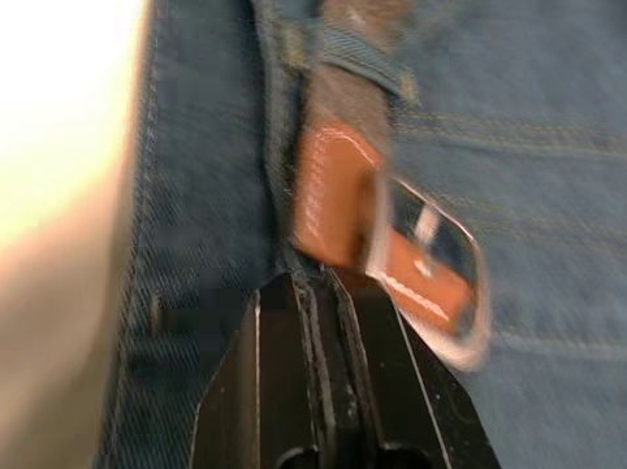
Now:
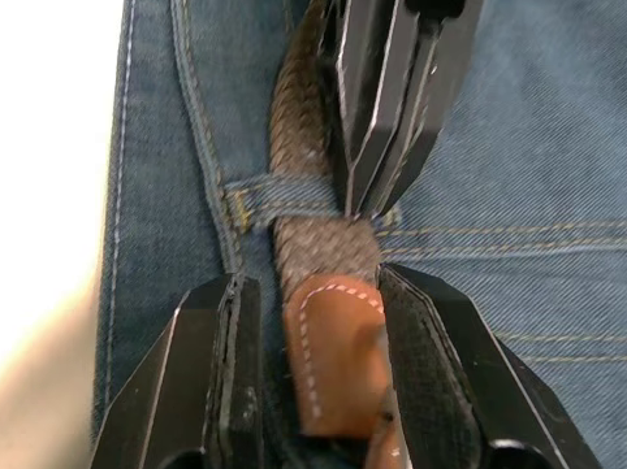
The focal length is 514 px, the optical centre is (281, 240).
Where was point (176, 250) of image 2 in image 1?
[209, 95]
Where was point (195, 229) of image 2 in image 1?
[229, 79]
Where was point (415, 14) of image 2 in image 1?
moved
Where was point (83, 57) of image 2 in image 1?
out of view
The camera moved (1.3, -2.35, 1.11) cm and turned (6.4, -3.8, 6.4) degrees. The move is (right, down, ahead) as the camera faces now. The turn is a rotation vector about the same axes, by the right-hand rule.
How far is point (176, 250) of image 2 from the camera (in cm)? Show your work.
In image 1: (209, 95)
Lens distortion: small
Without the rotation = (209, 95) rotated by (-6.4, 3.8, -6.4) degrees = (233, 163)
Disparity in y = 163 - 250 = -87 px
Pixels from centre = 163 - 240 = -77 px
Depth = (focal length × move down - pixels from centre × move ahead) / disparity = (514 × (-2.35) - (-77) × 1.11) / (-87) = (-1207.9 - (-85.47)) / (-87) = -1122.43 / (-87) = 12.9 cm
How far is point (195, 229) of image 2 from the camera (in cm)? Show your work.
In image 1: (229, 79)
Lens distortion: small
Without the rotation = (229, 79) rotated by (-6.4, 3.8, -6.4) degrees = (250, 145)
Disparity in y = 145 - 229 = -84 px
Pixels from centre = 145 - 240 = -95 px
Depth = (focal length × move down - pixels from centre × move ahead) / disparity = (514 × (-2.35) - (-95) × 1.11) / (-84) = (-1207.9 - (-105.45)) / (-84) = -1102.45 / (-84) = 13.1 cm
